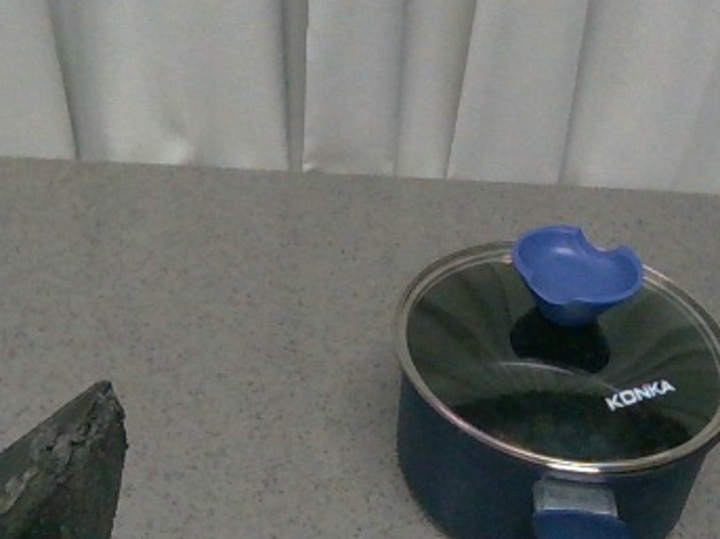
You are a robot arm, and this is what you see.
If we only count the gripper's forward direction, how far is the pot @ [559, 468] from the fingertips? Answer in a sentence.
Depth-wise, along the approach, the pot @ [559, 468] lies in front of the fingers by 7.1 in.
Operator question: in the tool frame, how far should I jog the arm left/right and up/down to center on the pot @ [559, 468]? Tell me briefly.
Shift 2.4 in right and 7.2 in down.
